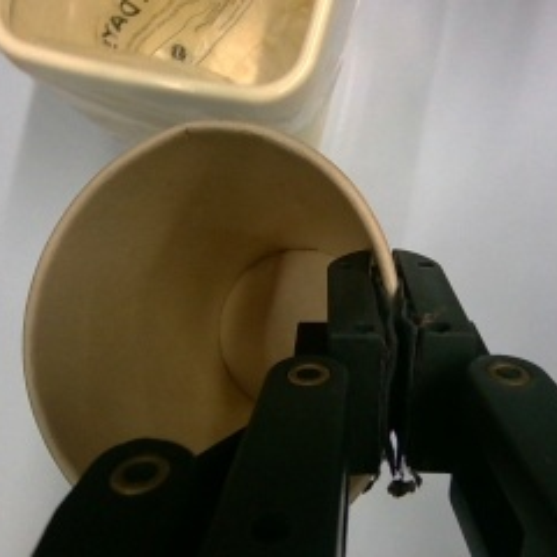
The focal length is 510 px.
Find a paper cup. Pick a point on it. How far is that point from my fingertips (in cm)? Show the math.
Where the fingertips would meet: pixel (374, 312), depth ≈ 11.4 cm
Paper cup: pixel (200, 237), depth ≈ 16.5 cm
Forward = object depth - fingertip depth = 16.5 - 11.4 = 5.1 cm
Right of the fingertips ≈ -5.3 cm
Down from the fingertips ≈ -2.1 cm
Total distance = sqrt(forward^2 + right^2 + down^2) = sqrt(5.1^2 + (-5.3)^2 + (-2.1)^2) = 7.6 cm
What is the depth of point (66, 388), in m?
0.109
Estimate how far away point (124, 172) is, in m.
0.104
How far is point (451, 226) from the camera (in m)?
0.365
